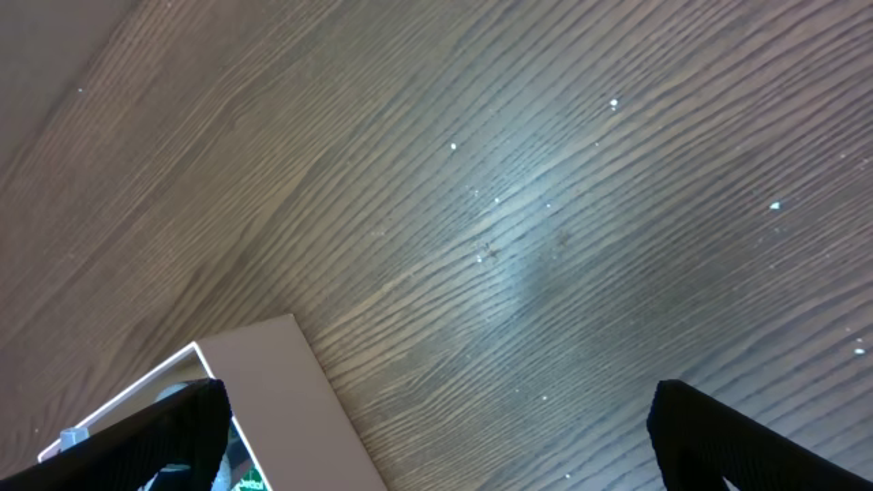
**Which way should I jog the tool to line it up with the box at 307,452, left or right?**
Left

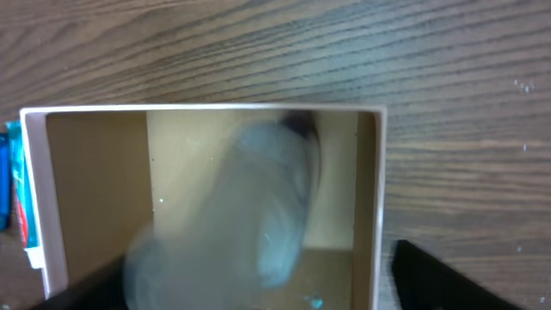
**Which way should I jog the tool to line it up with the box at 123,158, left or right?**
Left

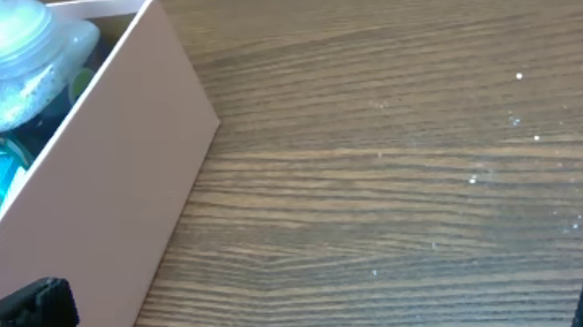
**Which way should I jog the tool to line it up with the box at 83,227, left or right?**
Left

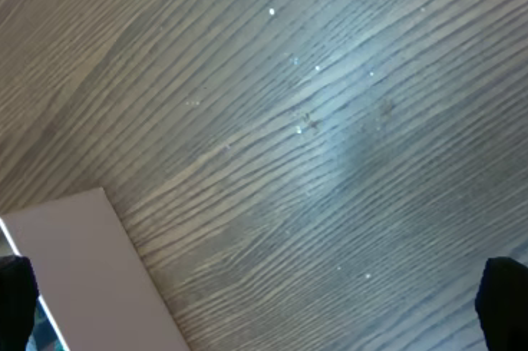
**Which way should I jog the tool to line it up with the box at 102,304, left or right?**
Left

